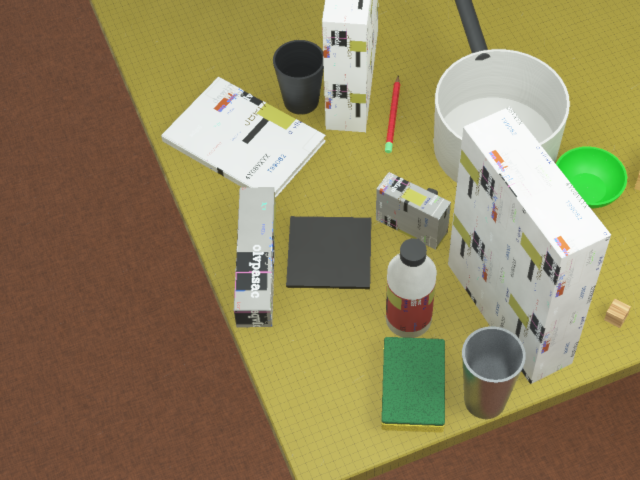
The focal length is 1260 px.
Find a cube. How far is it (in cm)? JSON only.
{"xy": [617, 313], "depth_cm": 151.5}
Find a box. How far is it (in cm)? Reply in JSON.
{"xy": [524, 241], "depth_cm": 132.9}
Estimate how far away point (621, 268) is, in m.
1.57
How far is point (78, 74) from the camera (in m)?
2.72
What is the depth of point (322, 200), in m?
1.64
